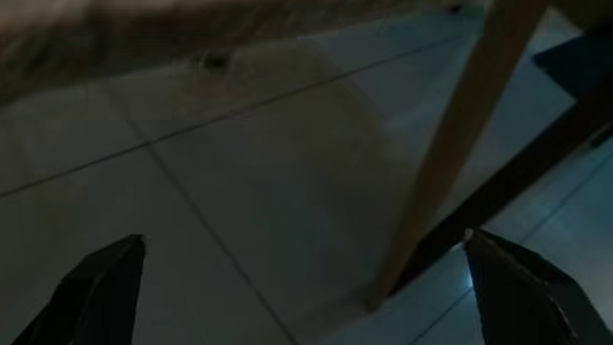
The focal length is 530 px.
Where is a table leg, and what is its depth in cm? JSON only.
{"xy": [476, 100], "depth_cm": 55.3}
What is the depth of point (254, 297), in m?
0.90
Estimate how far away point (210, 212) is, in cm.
97.6
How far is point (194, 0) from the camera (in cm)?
8.6
